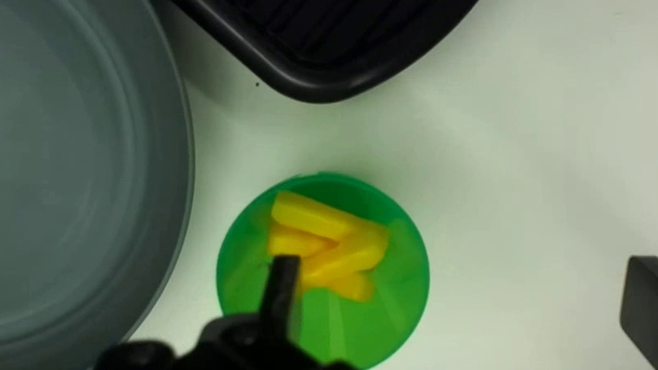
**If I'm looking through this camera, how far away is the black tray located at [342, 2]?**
Somewhere near 270 millimeters.

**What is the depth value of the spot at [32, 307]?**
The spot at [32, 307] sits about 293 millimeters away.

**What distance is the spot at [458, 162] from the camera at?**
Depth: 285 millimeters.

